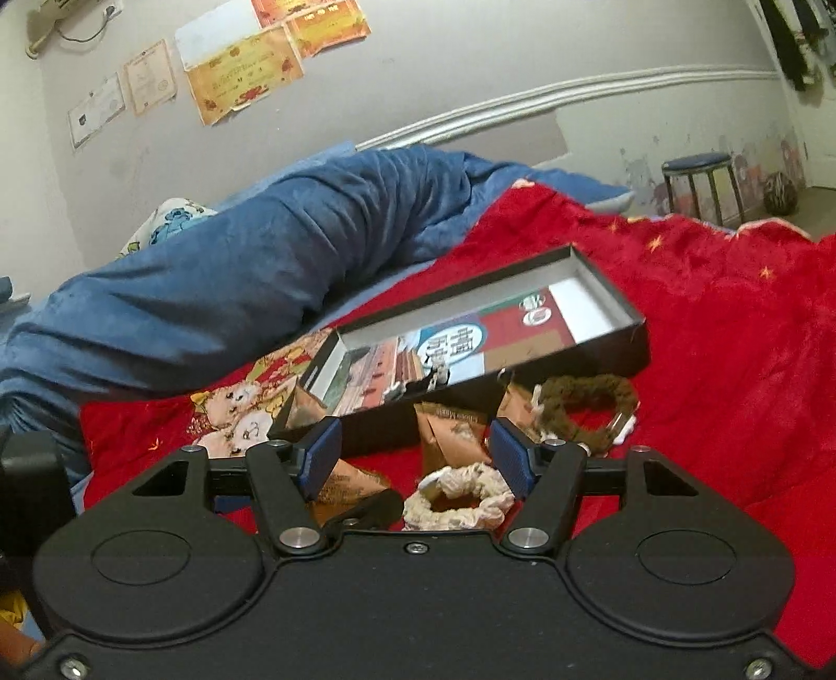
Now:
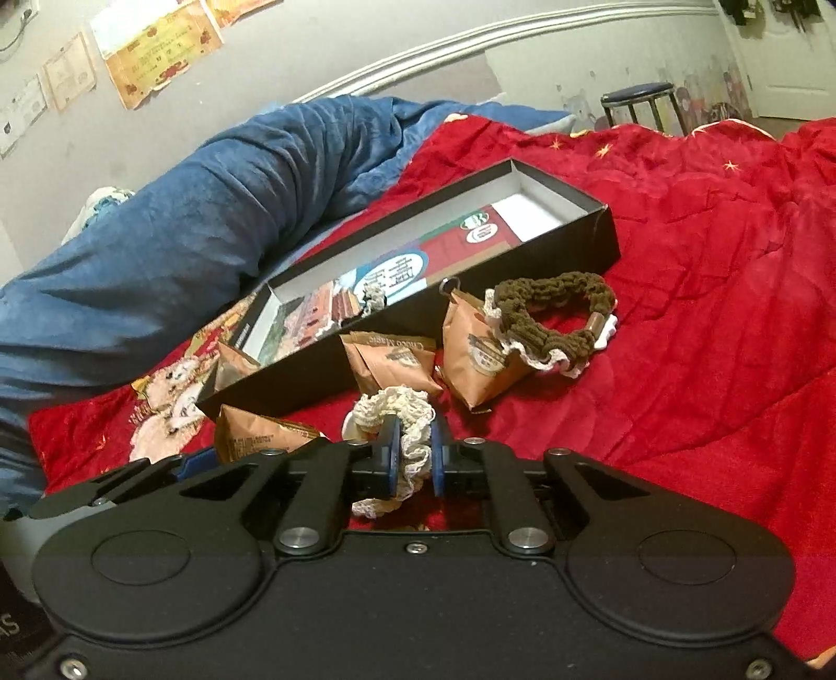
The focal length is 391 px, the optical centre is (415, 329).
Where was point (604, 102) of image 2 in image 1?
[664, 170]
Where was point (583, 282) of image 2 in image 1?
[614, 385]
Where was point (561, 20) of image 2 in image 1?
[630, 82]
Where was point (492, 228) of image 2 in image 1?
[547, 313]
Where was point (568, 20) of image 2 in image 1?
[636, 82]
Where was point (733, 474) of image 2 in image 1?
hidden
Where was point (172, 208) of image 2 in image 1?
[248, 238]
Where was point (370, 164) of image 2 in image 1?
[439, 217]
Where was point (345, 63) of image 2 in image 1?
[420, 109]
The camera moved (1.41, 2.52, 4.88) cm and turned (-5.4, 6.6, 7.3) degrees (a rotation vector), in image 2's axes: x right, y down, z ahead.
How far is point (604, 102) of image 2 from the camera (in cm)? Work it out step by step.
In image 1: (664, 170)
Lens distortion: too large to triangulate
Estimated depth ≈ 114.9 cm
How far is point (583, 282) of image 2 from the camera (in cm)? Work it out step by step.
In image 1: (614, 385)
Lens distortion: too large to triangulate
Estimated depth ≈ 20.0 cm
